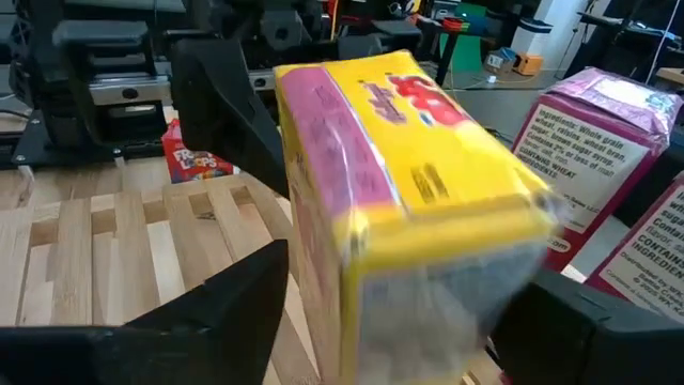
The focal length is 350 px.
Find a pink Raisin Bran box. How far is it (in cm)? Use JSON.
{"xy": [592, 140], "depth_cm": 11.8}
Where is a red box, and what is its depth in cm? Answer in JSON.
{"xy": [193, 165], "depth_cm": 39.7}
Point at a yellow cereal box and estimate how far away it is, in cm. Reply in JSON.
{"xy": [423, 212], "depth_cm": 5.9}
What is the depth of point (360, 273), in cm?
5.7
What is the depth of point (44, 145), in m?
0.481
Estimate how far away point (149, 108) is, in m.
0.171
